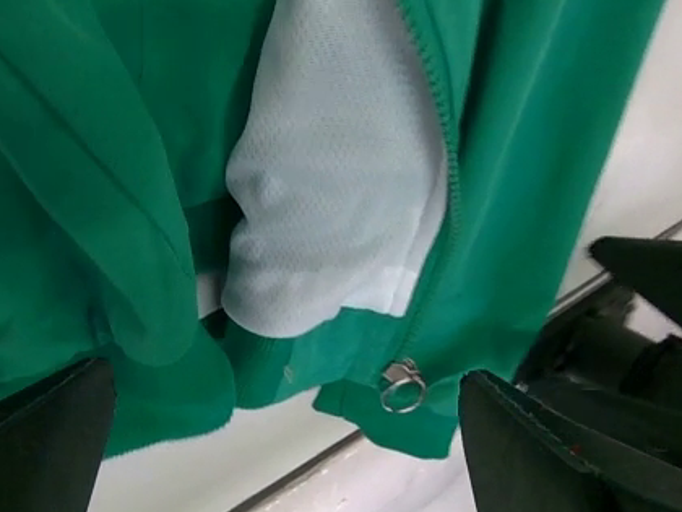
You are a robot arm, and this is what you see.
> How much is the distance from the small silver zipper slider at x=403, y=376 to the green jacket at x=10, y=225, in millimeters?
174 millimeters
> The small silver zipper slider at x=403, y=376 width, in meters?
0.019 meters
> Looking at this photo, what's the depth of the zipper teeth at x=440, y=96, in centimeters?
19.2 centimeters
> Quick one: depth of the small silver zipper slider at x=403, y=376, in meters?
0.281 meters
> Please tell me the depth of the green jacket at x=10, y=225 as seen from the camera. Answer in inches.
6.5 inches
